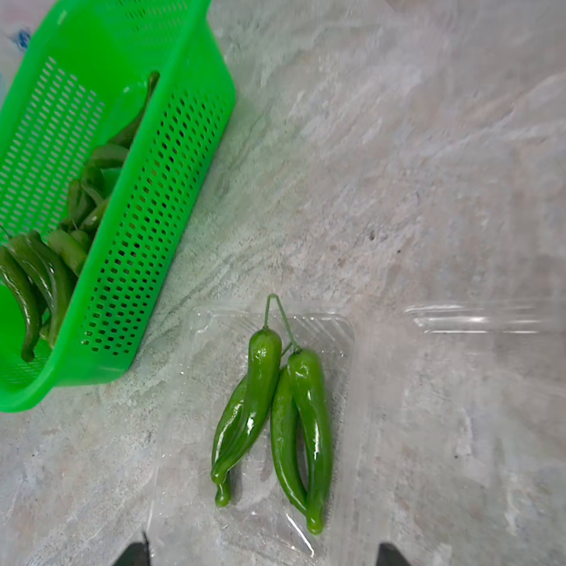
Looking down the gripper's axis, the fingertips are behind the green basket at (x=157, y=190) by 10.9 in.
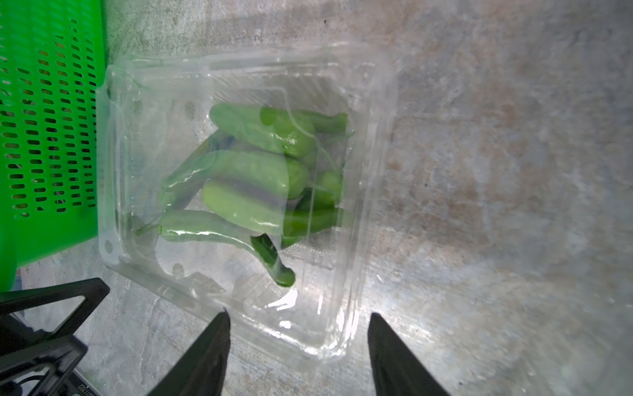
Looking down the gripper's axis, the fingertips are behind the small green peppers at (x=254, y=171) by 2.4 in.
